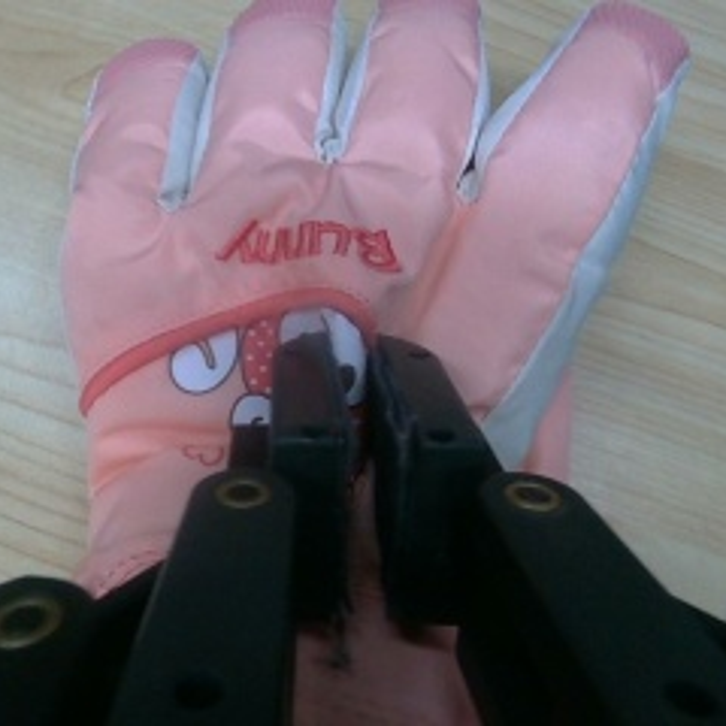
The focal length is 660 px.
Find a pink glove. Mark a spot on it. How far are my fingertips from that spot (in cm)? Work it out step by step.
Where the fingertips would meet: pixel (335, 400), depth ≈ 11.2 cm
Pink glove: pixel (310, 195), depth ≈ 11.7 cm
Forward = object depth - fingertip depth = 11.7 - 11.2 = 0.5 cm
Right of the fingertips ≈ -0.4 cm
Down from the fingertips ≈ -3.6 cm
Straight-line distance = √(forward² + right² + down²) = √(0.5² + (-0.4)² + (-3.6)²) = 3.7 cm
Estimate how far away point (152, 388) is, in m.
0.10
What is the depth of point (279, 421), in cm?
8.0
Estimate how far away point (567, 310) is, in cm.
11.1
